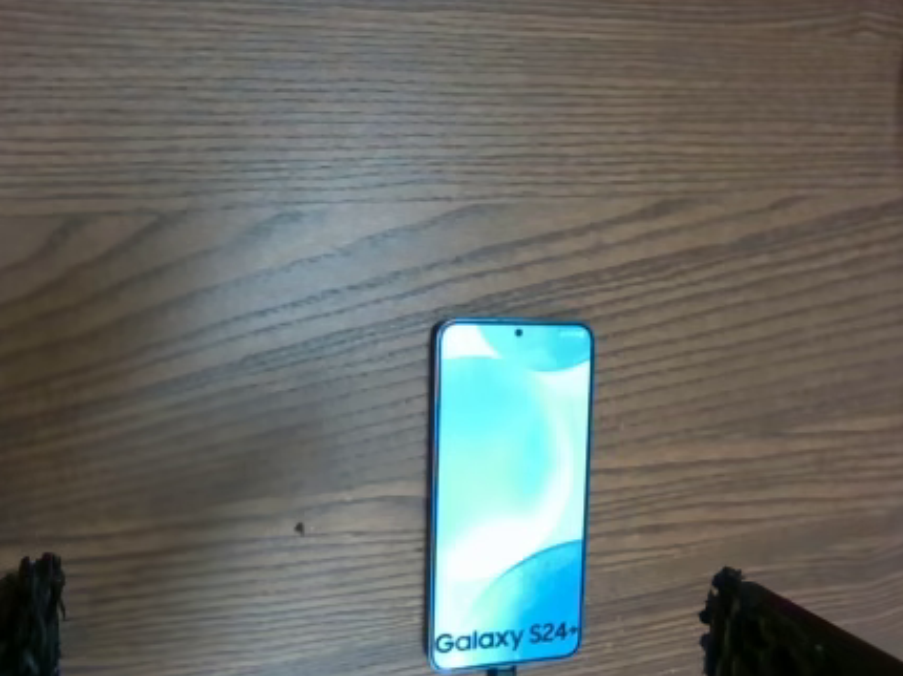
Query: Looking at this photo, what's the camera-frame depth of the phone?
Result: Approximately 30.3 centimeters
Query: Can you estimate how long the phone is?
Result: Approximately 15.7 centimeters
